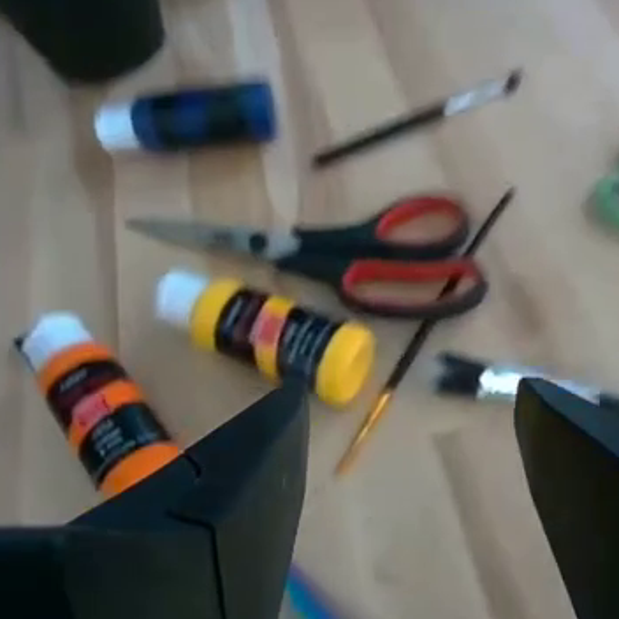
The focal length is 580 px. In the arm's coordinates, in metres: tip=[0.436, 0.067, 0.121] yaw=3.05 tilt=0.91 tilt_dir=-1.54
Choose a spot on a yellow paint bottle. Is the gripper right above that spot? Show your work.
Yellow paint bottle: pixel (243, 322)
Where the gripper would land: (453, 538)
Gap right in the picture ≈ -0.082 m
Gap up in the picture ≈ 0.082 m
Picture right, in the arm's axes = (cos(yaw), sin(yaw)) = (cos(3.05), sin(3.05)) = (-0.996, 0.091)
Picture up, in the arm's axes = (-sin(yaw), cos(yaw)) = (-0.091, -0.996)
Move = gap right * picture right + gap up * picture up = -0.082 * (-0.996, 0.091) + 0.082 * (-0.091, -0.996) = (0.074, -0.089) m
Goal = tip + move = (0.436, 0.067) + (0.074, -0.089) = (0.510, -0.022) m
Distance to move = sqrt(0.074^2 + (-0.089)^2) = 0.116 m
Lined up (within 0.02 m)? 0.116 >= 0.02, so no
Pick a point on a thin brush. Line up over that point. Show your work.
Thin brush: pixel (498, 88)
Where the gripper would land: (453, 538)
Gap right in the picture ≈ 0.044 m
Gap up in the picture ≈ 0.255 m
Picture right, in the arm's axes = (cos(yaw), sin(yaw)) = (cos(3.05), sin(3.05)) = (-0.996, 0.091)
Picture up, in the arm's axes = (-sin(yaw), cos(yaw)) = (-0.091, -0.996)
Move = gap right * picture right + gap up * picture up = 0.044 * (-0.996, 0.091) + 0.255 * (-0.091, -0.996) = (-0.067, -0.250) m
Goal = tip + move = (0.436, 0.067) + (-0.067, -0.250) = (0.369, -0.183) m
Distance to move = sqrt((-0.067)^2 + (-0.250)^2) = 0.259 m
Already lined up (within 0.02 m)? 0.259 >= 0.02, so no
